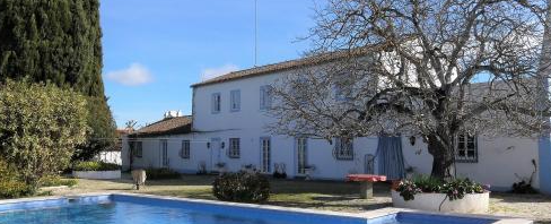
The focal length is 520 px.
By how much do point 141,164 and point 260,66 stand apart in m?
11.2

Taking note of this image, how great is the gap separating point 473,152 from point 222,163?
14.2 meters

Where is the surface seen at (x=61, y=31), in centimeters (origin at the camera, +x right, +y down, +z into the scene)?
(-1180, -445, 2838)

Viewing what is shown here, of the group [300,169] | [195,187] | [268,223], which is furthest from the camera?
[300,169]

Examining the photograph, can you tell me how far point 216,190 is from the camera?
15622 millimetres

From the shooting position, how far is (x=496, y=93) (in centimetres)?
1467

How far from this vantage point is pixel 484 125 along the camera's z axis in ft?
47.6

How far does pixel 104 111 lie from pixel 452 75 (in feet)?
68.4

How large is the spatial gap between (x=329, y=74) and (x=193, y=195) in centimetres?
667

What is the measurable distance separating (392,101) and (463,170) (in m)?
7.84

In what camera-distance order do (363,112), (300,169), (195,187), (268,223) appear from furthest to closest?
1. (300,169)
2. (195,187)
3. (363,112)
4. (268,223)

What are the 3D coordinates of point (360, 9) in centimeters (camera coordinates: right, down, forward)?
(219, -263, 1376)

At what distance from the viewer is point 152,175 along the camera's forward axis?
26.7 m

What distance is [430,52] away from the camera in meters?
13.7

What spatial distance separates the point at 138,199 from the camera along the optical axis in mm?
15971

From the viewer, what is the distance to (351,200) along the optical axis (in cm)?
1611

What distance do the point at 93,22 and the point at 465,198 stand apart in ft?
87.9

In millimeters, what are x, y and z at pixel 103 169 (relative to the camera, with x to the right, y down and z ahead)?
(-9328, 3088, 27820)

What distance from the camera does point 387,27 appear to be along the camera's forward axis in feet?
45.6

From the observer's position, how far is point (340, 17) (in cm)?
1416

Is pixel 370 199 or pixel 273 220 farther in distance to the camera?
pixel 370 199

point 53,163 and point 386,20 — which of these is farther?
point 53,163

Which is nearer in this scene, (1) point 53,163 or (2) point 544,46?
(2) point 544,46
